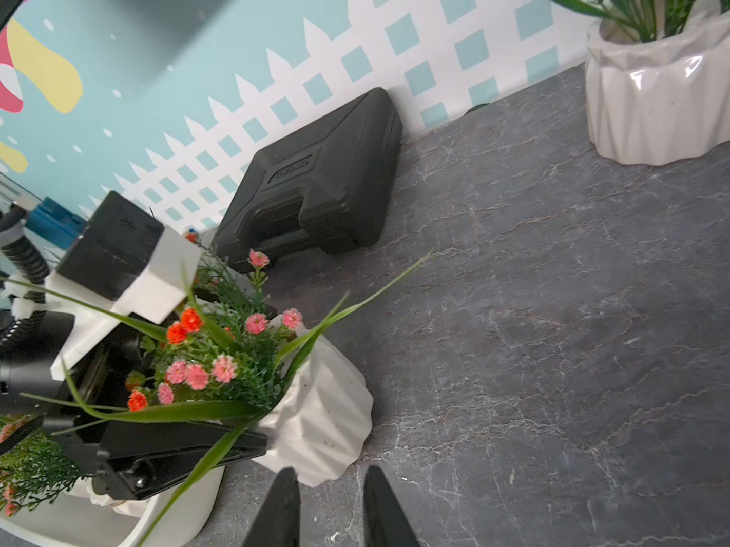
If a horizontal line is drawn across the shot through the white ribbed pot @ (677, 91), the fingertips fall below it.
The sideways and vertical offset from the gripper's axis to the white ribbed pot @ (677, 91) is 20.0 cm to the right and 10.0 cm up.
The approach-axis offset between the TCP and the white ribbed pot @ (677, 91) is 17.0 cm.
